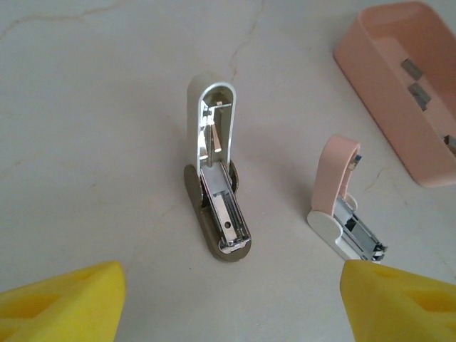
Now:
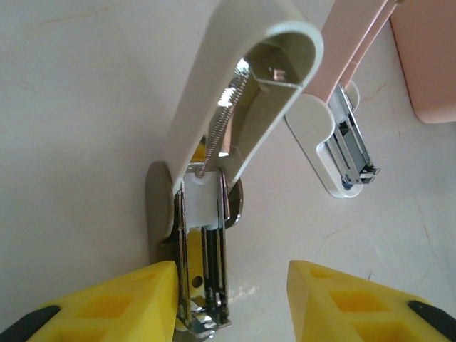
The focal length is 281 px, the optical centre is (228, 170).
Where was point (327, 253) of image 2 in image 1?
hidden
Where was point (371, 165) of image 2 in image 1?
[380, 244]
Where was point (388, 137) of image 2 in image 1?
[396, 209]
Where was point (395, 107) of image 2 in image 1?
[396, 183]
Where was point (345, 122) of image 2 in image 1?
[351, 219]
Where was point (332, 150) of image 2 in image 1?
[347, 240]
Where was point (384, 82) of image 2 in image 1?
[381, 167]
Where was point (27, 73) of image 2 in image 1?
[160, 247]
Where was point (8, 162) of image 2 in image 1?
[160, 299]
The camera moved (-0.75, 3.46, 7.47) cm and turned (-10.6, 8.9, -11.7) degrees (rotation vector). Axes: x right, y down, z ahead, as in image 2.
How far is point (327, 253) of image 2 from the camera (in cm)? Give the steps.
In image 1: hidden, so can't triangulate
Estimated depth ≈ 14.8 cm
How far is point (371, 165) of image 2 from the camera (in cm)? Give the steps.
In image 1: (380, 244)
Lens distortion: small
Without the rotation = (380, 244) rotated by (10.6, -8.9, 11.7) degrees = (312, 210)
Shift in x = 312 − 371 = -59 px
Pixels from centre = 312 − 228 = 84 px
Depth = (focal length × move right − pixels from centre × move ahead) ÷ shift = (281 × (-0.75) − 84 × 7.47) ÷ (-59) = (-210.75 − 627.48) ÷ (-59) = -838.23 ÷ (-59) = 14.2 cm
